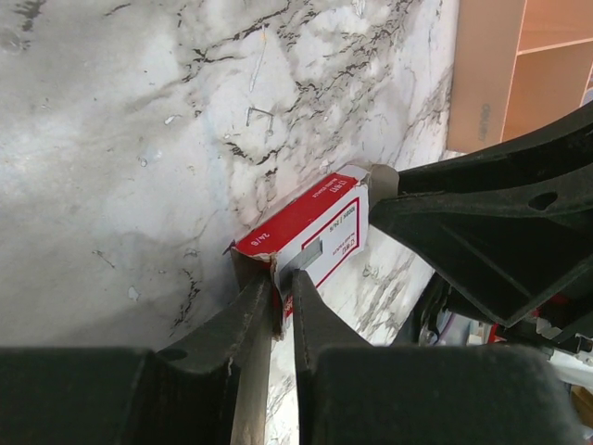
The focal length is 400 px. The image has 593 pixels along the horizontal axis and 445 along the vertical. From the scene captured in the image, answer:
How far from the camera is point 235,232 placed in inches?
5.41

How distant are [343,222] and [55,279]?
10.9 centimetres

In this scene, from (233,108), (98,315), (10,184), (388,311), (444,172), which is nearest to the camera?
(10,184)

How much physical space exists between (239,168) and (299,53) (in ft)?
0.158

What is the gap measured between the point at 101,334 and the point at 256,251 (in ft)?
0.175

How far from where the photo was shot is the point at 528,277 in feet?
0.541

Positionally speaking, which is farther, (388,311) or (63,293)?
(388,311)

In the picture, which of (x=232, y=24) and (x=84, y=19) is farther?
(x=232, y=24)

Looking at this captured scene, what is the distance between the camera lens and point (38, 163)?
81 millimetres

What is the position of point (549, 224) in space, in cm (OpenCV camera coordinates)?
(9.5, 0.1, 14.7)

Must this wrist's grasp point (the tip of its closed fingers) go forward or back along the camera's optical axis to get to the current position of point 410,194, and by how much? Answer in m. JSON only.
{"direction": "forward", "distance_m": 0.041}

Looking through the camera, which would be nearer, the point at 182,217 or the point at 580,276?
the point at 182,217

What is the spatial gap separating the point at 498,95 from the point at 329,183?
20.1cm

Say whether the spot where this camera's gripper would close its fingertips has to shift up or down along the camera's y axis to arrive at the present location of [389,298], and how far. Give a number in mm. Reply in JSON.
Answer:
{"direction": "down", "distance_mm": 39}

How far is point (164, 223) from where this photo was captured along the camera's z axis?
0.364 ft

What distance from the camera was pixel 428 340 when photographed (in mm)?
459

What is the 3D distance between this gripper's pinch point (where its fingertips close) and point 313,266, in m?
0.015

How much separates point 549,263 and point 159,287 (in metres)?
0.146

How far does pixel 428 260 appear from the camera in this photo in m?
0.190

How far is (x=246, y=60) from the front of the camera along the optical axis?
0.400 ft

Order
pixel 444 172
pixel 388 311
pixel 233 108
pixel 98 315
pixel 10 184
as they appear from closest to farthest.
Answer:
1. pixel 10 184
2. pixel 98 315
3. pixel 233 108
4. pixel 444 172
5. pixel 388 311

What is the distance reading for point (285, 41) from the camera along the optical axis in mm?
134

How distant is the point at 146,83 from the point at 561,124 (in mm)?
163

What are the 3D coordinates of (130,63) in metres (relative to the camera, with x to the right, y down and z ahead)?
(-0.038, -0.036, 0.091)

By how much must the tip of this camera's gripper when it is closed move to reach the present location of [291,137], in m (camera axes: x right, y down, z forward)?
(0.003, -0.052, 0.002)

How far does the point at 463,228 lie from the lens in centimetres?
17.2

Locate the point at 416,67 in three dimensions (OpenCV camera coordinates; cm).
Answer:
(7.2, -9.4, 24.1)
